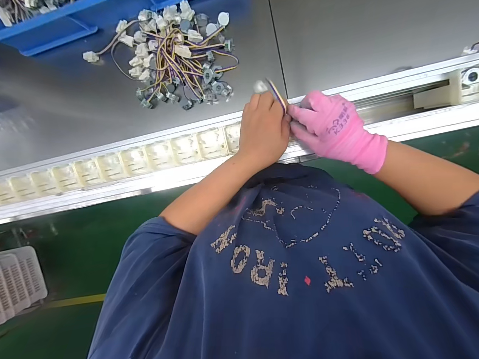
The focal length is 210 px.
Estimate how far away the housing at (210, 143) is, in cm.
38.0
